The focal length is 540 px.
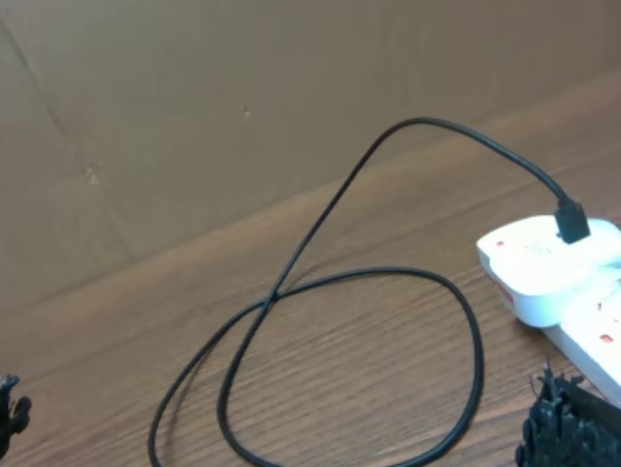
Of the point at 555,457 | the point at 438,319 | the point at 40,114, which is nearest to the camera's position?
the point at 555,457

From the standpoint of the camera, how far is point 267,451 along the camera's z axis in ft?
1.112

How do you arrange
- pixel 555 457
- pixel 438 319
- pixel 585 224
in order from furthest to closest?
pixel 438 319 → pixel 585 224 → pixel 555 457

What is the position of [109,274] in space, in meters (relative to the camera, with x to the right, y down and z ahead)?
(-0.248, 0.050, 0.650)

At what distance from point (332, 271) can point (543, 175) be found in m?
0.218

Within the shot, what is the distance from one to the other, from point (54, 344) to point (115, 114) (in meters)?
0.253

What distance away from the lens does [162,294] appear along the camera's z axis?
55.9 cm

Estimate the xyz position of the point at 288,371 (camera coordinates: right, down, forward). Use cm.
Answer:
(-1.6, 9.8, 39.1)

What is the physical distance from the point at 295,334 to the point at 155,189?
0.285 meters

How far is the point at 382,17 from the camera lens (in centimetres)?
56.9

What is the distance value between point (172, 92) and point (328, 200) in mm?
208

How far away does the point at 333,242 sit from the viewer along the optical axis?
521 mm

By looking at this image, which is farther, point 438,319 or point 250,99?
point 250,99

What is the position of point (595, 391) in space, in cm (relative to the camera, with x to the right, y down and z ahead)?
(14.7, 8.1, 29.4)

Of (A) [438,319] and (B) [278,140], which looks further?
(B) [278,140]

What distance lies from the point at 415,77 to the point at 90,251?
0.429 metres

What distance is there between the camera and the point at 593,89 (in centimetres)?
59.3

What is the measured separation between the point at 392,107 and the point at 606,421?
1.844ft

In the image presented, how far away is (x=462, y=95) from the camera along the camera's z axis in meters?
0.619

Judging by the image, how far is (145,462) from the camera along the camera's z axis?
0.366 m

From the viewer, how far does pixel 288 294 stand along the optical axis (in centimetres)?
47.4

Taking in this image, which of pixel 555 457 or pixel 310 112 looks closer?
pixel 555 457

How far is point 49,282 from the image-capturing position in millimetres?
645
